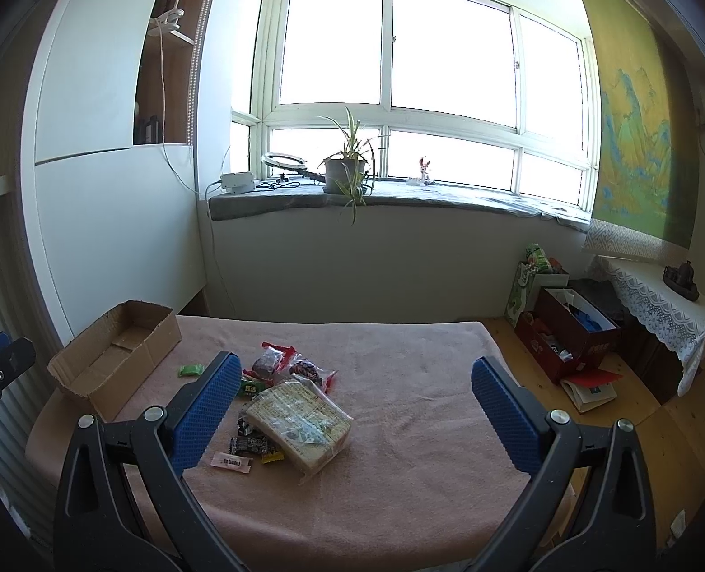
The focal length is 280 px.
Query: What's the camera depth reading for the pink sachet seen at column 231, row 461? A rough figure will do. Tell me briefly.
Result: Close to 0.25 m.
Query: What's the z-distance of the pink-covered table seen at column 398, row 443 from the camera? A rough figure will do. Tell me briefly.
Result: Roughly 0.30 m from the viewpoint.
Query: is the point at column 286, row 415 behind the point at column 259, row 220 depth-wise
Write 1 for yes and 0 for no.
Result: 0
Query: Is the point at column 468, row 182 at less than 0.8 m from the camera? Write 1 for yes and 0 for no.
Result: 0
